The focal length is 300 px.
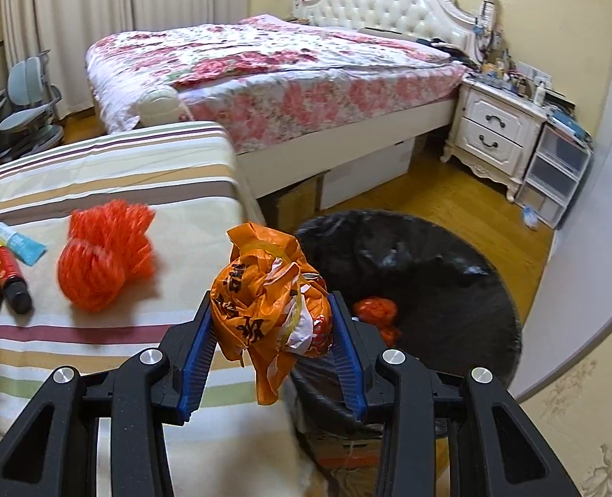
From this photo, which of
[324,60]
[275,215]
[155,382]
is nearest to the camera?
[155,382]

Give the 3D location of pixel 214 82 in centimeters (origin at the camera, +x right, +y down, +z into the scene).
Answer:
(-20.8, -38.6, 60.6)

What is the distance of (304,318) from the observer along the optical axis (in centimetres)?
9.8

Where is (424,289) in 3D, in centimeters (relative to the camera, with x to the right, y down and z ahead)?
(15.1, 5.4, 36.3)

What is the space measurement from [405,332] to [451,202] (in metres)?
1.25

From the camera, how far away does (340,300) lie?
0.11 m

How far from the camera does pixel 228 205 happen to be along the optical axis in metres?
0.25

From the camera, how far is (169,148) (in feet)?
1.04

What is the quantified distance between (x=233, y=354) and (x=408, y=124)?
1386mm

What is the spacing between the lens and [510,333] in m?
0.25

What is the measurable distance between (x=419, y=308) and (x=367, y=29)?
2.04 metres

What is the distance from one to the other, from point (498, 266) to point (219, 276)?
131.4cm

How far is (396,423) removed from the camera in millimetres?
58

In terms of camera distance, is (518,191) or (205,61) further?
(518,191)

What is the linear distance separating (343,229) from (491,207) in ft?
4.72

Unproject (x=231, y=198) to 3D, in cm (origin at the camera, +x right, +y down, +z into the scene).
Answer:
(-6.5, -4.4, 25.8)

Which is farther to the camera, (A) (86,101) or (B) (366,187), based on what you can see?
(A) (86,101)

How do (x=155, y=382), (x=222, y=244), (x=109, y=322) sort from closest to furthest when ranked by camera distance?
(x=155, y=382) → (x=109, y=322) → (x=222, y=244)

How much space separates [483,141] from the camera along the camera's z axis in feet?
4.67

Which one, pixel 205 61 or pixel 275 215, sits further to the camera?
pixel 275 215

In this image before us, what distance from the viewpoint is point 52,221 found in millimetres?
210

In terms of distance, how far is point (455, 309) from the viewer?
333 mm

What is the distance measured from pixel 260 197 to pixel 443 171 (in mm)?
1191
